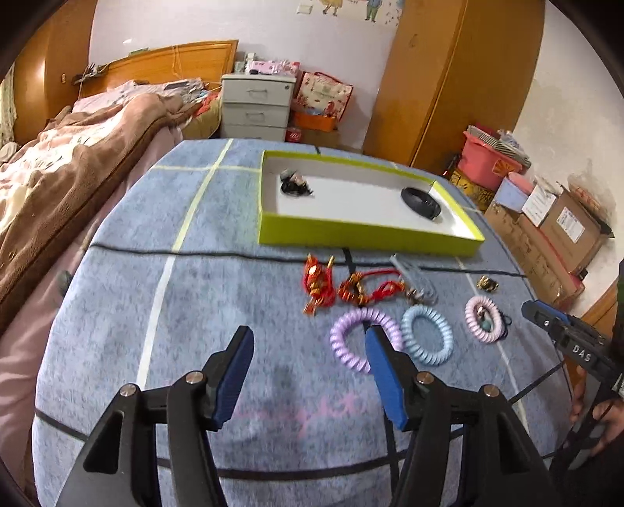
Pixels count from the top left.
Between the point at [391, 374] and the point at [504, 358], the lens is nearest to the point at [391, 374].
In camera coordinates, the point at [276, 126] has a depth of 1161 millimetres.
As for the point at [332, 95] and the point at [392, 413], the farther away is the point at [332, 95].
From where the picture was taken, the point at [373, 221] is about 265 millimetres away.
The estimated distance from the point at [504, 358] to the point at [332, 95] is 1644 millimetres.
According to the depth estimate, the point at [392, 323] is 168 millimetres from the camera.
